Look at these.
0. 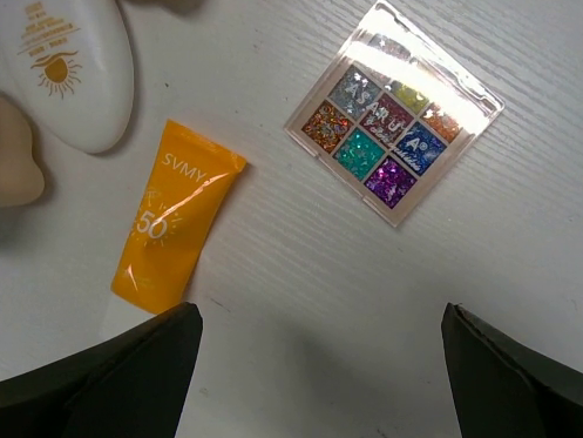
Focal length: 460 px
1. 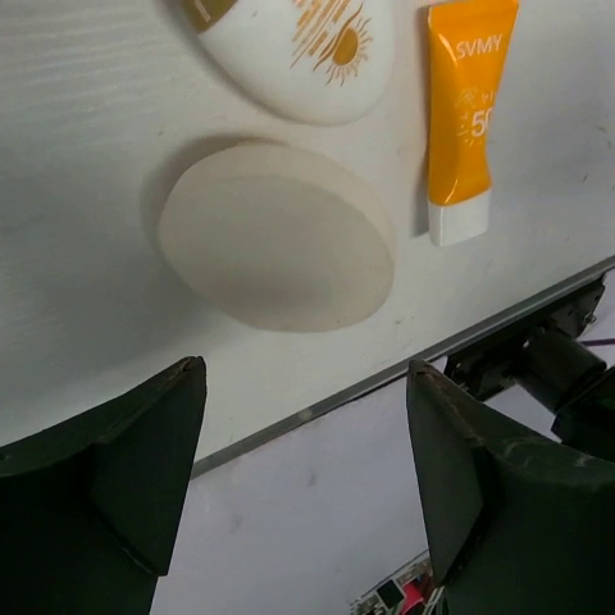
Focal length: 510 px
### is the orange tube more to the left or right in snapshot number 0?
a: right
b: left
b: left

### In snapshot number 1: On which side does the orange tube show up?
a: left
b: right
b: right

